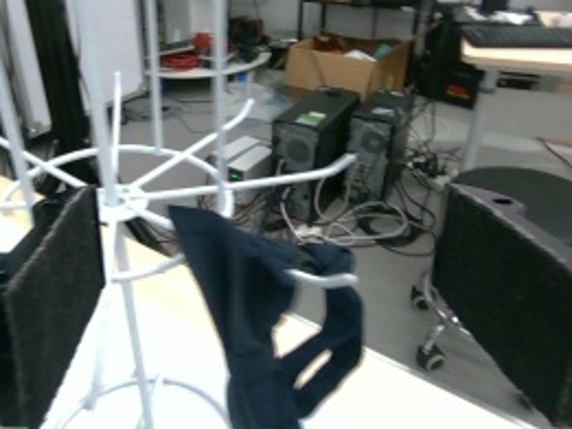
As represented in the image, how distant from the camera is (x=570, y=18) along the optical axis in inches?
57.96

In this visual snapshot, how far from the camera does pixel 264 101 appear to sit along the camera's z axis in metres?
2.583

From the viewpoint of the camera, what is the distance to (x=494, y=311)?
0.293ft

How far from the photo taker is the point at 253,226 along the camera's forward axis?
1.643 m

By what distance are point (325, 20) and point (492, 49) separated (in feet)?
6.497

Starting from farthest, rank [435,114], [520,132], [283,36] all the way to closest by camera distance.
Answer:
[283,36]
[435,114]
[520,132]

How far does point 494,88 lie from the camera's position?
155.5 cm

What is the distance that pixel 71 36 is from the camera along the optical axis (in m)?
1.169

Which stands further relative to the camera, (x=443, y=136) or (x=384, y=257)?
(x=443, y=136)

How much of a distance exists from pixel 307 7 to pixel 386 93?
60.36 inches

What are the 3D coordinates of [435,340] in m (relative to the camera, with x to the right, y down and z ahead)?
(0.350, 0.301, 1.215)

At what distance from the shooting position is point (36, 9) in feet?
3.610

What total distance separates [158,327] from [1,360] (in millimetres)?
345

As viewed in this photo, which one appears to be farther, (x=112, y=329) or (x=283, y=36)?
(x=283, y=36)

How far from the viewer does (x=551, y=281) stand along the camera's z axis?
75 millimetres

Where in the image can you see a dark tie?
[270,318]

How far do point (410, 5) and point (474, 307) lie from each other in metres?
2.857

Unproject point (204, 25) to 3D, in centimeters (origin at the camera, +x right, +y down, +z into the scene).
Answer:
(-48.8, -113.6, 277.0)
